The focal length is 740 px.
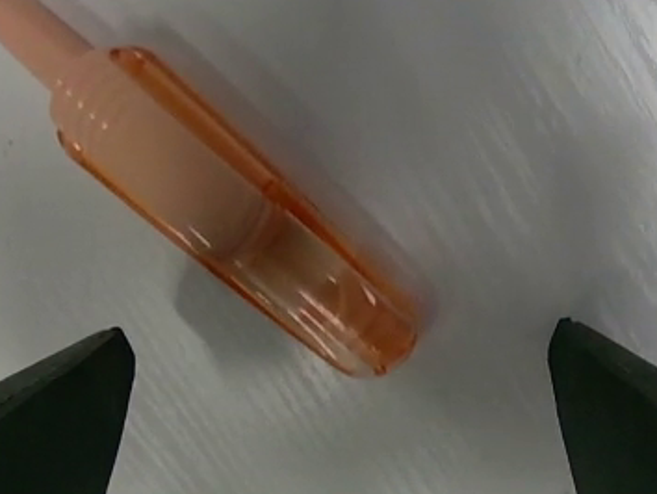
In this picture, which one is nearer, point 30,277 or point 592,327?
point 592,327

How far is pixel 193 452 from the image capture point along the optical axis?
0.578 feet

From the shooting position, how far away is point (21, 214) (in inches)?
6.69

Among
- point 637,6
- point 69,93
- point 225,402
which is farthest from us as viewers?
point 225,402

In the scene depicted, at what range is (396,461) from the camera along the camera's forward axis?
0.16m

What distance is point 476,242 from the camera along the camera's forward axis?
144 mm

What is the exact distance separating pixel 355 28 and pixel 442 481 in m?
0.10

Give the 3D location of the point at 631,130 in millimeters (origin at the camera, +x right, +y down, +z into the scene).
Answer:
(55, -21, 131)

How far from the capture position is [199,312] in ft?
0.54

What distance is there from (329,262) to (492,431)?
5.1cm

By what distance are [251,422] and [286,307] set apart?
0.04 metres

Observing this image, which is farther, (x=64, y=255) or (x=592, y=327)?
(x=64, y=255)

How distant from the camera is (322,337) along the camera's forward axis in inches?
5.80

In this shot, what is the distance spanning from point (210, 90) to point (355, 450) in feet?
0.28

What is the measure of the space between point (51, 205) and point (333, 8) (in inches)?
3.06

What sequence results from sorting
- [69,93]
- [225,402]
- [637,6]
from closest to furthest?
1. [637,6]
2. [69,93]
3. [225,402]

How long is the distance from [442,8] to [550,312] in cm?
6.3

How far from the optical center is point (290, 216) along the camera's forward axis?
145 mm

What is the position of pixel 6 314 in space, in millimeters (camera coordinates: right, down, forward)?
(-77, 16, 179)

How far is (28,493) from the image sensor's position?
0.347 feet

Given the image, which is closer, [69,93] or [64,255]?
[69,93]

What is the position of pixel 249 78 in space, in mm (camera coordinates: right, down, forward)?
(-16, -33, 147)

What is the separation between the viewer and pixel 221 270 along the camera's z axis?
0.492 feet
